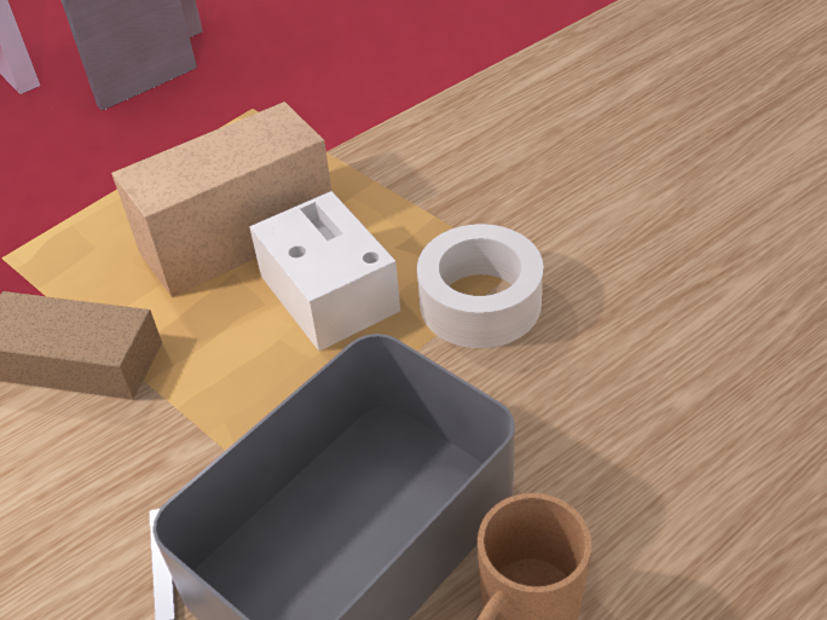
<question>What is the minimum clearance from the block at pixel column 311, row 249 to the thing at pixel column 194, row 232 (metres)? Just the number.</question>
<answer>0.026</answer>
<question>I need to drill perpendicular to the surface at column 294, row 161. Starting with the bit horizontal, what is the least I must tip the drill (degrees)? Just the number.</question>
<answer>1</answer>
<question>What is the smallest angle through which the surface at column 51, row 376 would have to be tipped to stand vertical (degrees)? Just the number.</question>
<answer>0</answer>
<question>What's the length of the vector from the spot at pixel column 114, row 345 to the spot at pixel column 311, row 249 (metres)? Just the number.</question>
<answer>0.193</answer>
